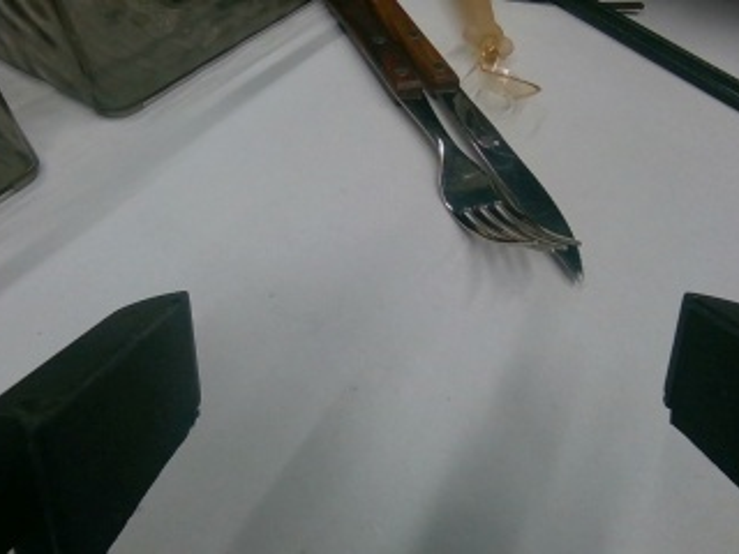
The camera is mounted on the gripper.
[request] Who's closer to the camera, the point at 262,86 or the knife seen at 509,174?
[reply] the knife seen at 509,174
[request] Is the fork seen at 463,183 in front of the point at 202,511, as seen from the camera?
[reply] no
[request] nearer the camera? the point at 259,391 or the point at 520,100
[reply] the point at 259,391
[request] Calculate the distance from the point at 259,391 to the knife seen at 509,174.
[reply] 0.121m
